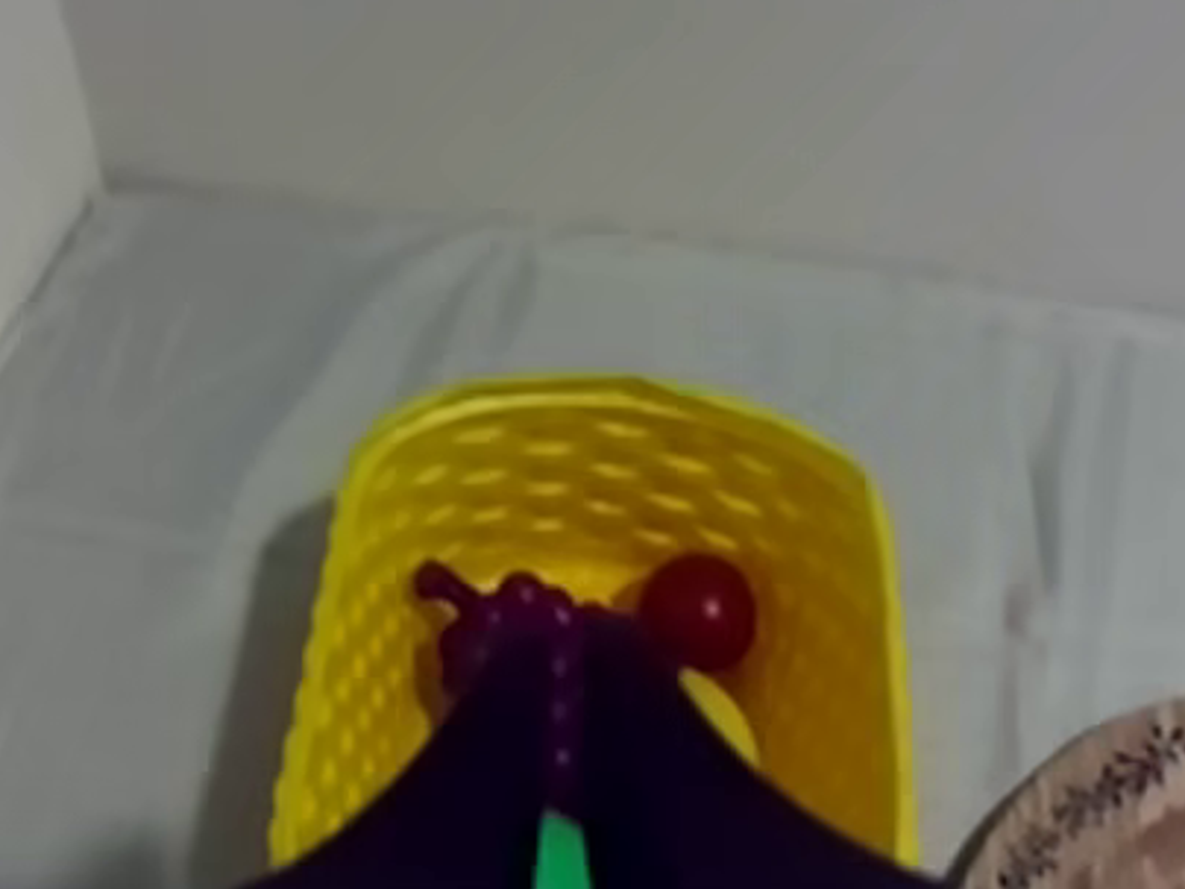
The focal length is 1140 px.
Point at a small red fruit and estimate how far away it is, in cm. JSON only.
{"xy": [696, 611], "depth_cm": 45.0}
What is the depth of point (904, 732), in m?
0.331
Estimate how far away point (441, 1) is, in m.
0.575
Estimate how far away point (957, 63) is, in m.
0.554
